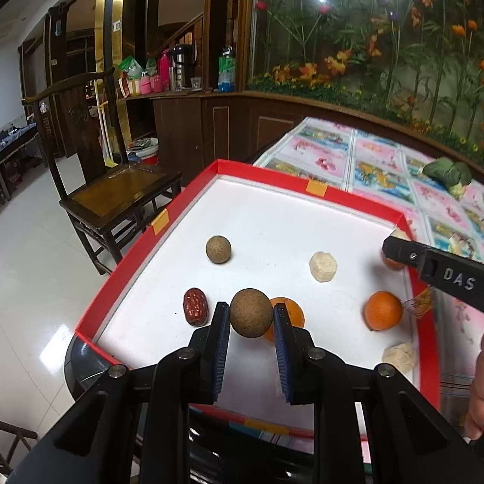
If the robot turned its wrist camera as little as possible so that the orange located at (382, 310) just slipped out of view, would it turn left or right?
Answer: left
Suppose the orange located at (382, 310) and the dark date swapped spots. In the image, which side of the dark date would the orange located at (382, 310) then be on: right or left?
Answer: left
